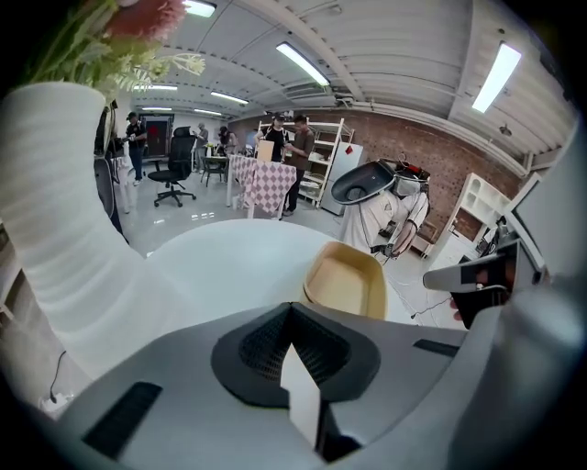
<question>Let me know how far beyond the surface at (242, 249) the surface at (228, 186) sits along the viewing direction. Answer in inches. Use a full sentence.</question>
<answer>In this image, the surface at (228, 186) is behind the surface at (242, 249) by roughly 61.7 in.</answer>
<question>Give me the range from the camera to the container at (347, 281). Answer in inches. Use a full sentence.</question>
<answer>From the viewpoint of this photo, the container at (347, 281) is 9.3 in away.</answer>
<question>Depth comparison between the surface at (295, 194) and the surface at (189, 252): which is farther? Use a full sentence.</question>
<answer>From the camera's viewpoint, the farther of the surface at (295, 194) and the surface at (189, 252) is the surface at (295, 194).</answer>
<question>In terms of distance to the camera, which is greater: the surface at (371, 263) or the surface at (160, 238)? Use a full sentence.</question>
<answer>When the surface at (371, 263) and the surface at (160, 238) are compared by camera distance, the farther is the surface at (160, 238).</answer>
